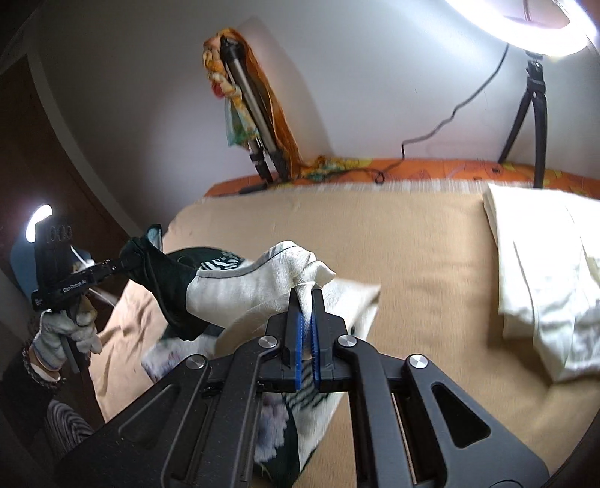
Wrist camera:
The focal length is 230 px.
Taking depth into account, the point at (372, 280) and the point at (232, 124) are 386 millimetres apart.
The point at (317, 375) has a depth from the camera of 68 millimetres.
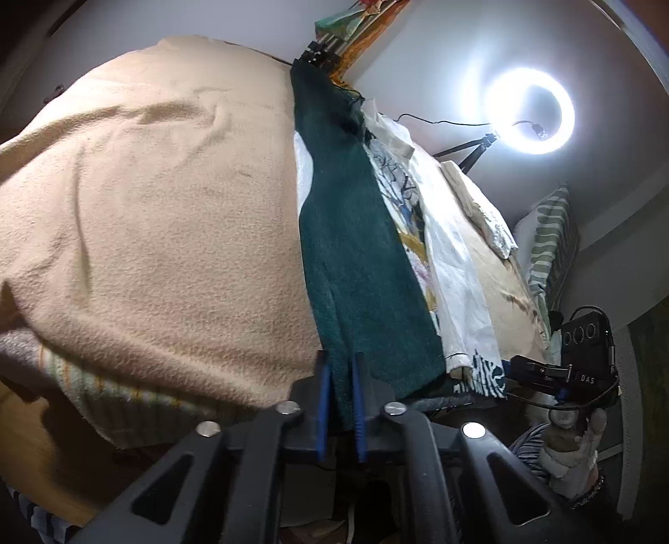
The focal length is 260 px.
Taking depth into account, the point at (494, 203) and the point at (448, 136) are 395 millimetres apart.
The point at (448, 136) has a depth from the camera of 595 millimetres.
